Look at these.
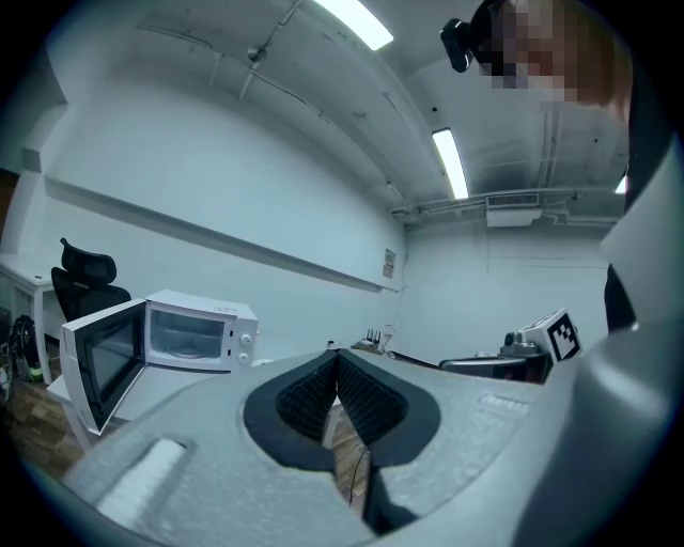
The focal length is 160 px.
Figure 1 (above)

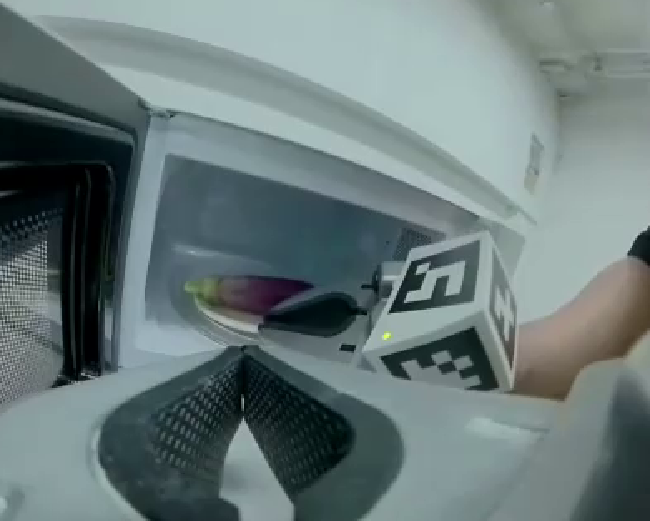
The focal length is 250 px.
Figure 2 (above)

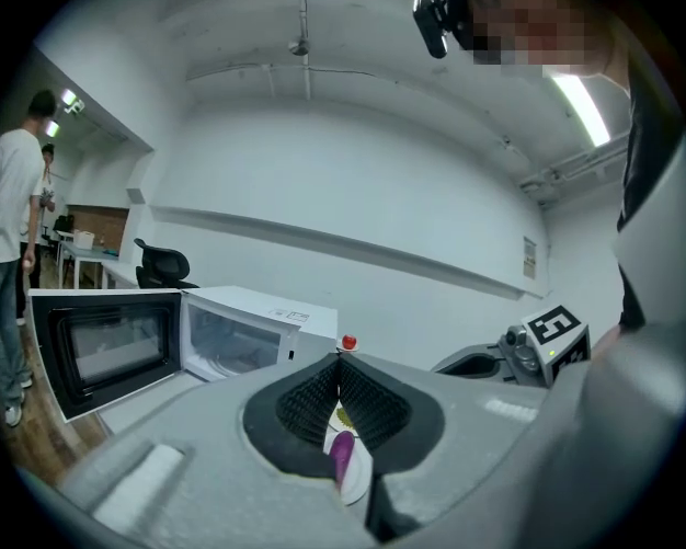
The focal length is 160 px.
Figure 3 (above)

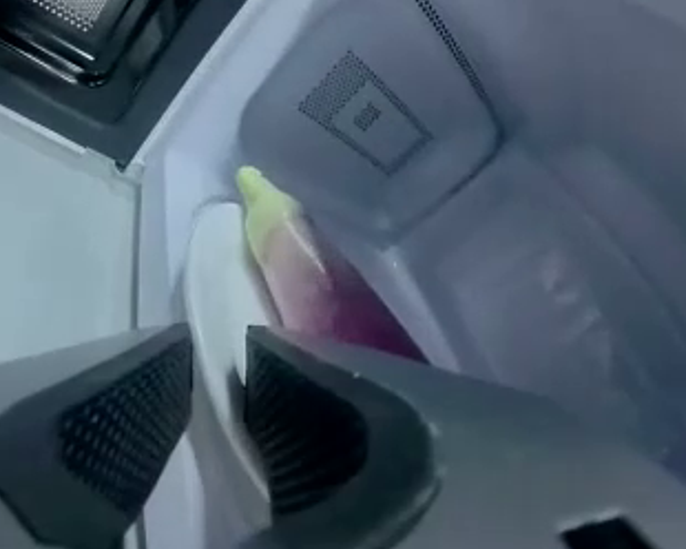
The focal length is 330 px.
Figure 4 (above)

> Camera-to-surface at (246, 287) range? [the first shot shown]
~5.0 feet
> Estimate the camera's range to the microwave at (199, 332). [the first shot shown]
~2.1 feet
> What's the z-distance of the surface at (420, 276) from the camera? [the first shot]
~10.7 feet
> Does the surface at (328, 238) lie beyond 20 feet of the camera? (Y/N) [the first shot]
N
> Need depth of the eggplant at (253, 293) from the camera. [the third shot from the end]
~0.9 feet
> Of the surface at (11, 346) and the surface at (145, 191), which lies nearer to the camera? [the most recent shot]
the surface at (11, 346)
